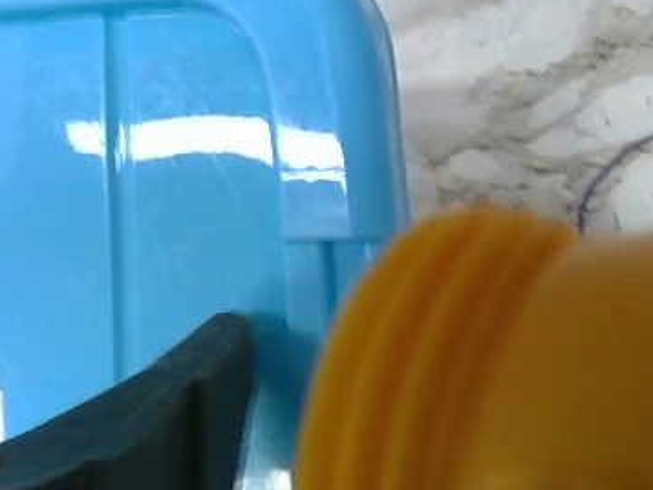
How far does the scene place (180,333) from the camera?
0.159 meters

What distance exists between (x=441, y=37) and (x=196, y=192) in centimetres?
19.9

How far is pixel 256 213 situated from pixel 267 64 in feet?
0.100

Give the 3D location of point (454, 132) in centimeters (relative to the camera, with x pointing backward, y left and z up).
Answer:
(-31.7, -5.8, 5.0)

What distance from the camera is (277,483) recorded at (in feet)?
0.497

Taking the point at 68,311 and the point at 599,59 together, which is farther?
the point at 599,59

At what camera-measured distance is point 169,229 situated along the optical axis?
159 millimetres

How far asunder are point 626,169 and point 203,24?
0.677 feet

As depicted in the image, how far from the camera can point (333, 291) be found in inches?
5.71

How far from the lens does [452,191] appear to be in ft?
1.042

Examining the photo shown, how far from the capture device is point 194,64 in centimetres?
15.5

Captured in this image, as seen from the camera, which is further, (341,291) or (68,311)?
(68,311)

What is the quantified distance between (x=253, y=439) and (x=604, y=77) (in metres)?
0.224

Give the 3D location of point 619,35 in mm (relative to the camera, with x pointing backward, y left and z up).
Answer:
(-292, -124, 88)

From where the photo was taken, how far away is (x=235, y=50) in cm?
15.1

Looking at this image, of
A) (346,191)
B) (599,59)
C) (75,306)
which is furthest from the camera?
(599,59)

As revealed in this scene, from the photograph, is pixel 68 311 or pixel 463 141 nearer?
pixel 68 311

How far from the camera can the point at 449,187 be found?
318mm

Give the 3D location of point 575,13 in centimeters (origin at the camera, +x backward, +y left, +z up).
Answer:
(-29.8, -10.7, 9.9)

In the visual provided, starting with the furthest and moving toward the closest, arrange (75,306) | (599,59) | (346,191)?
(599,59) → (75,306) → (346,191)

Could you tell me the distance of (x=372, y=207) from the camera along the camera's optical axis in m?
0.141

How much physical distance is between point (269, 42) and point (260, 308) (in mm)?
54

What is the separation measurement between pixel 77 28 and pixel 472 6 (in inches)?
7.91
